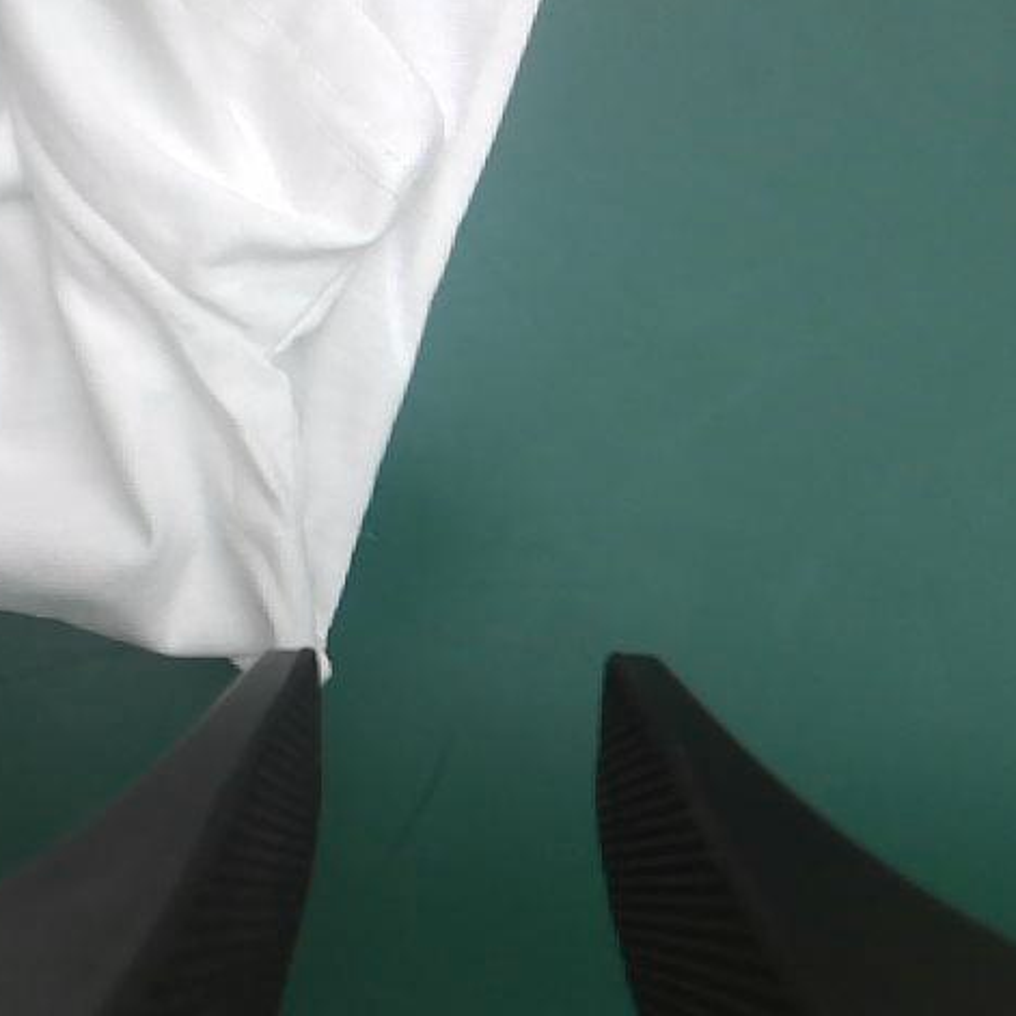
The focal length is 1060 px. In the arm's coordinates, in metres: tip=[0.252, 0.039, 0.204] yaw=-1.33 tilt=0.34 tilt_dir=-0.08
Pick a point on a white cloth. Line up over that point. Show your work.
White cloth: at (108, 238)
Where the gripper would land: (391, 564)
Error right in the image ≈ -0.061 m
Error up in the image ≈ 0.070 m
Image right, in the arm's axes = (cos(yaw), sin(yaw)) = (cos(-1.33), sin(-1.33)) = (0.238, -0.971)
Image up, in the arm's axes = (-sin(yaw), cos(yaw)) = (0.971, 0.238)
Move = error right × image right + error up × image up = -0.061 × (0.238, -0.971) + 0.070 × (0.971, 0.238) = (0.053, 0.076) m
Goal = tip + move = (0.252, 0.039) + (0.053, 0.076) = (0.305, 0.115) m
Length of the move = √(0.053² + 0.076²) = 0.093 m
Lined up to begin with (within 0.02 m)? 0.093 ≥ 0.02, so no
